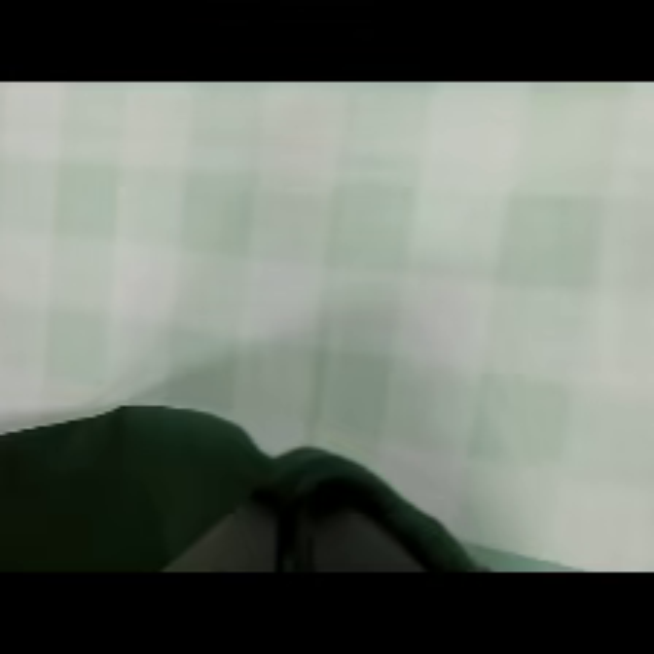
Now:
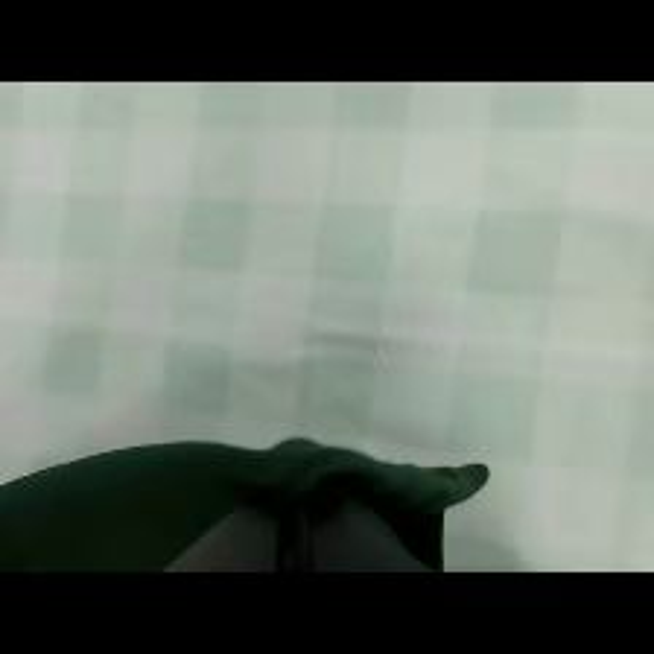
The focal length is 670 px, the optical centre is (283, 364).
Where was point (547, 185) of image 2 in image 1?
out of view
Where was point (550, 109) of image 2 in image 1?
out of view
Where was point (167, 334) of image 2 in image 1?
[187, 168]
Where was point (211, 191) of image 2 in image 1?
out of view
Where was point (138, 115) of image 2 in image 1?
out of view
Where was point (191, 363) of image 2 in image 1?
[213, 199]
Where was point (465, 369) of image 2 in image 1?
[521, 190]
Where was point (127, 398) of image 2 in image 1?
[145, 241]
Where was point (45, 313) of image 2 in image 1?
[55, 152]
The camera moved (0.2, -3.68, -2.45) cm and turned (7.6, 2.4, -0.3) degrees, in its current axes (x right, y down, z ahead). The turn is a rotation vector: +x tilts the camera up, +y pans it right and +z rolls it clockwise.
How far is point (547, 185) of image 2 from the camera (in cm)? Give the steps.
Same point in image 1: out of view, so can't triangulate
Depth by eye ~ 31.2 cm
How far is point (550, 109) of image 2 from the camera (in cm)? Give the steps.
Same point in image 1: out of view, so can't triangulate
Depth by eye ~ 31.4 cm
